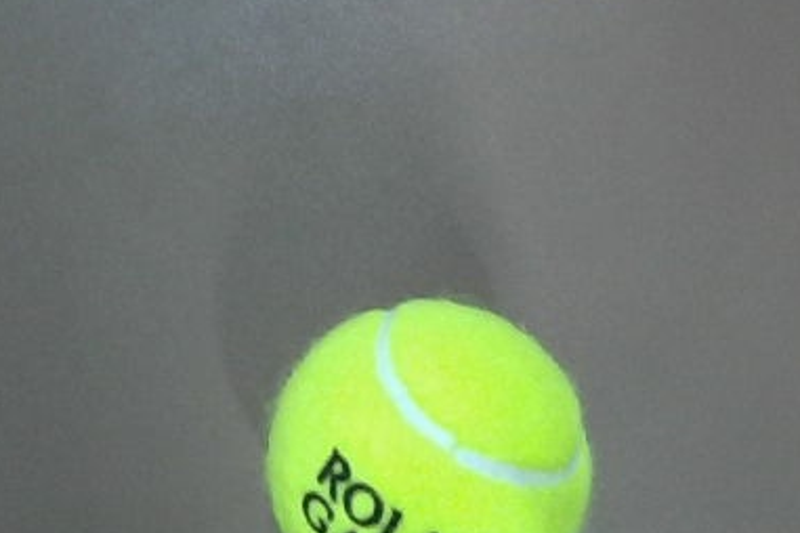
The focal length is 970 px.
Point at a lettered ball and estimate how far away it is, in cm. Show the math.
Location: (429, 460)
Edges: (273, 498), (583, 433)
Size in pixels = sqrt((583 - 273)^2 + (498 - 433)^2) = 317 px
Physical size: about 6.5 cm
Distance = focal length * physical size / size in pixels = 970 * 6.5 / 317 = 19.9 cm
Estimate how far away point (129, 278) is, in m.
0.242
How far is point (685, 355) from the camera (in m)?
0.255
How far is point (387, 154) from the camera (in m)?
0.250
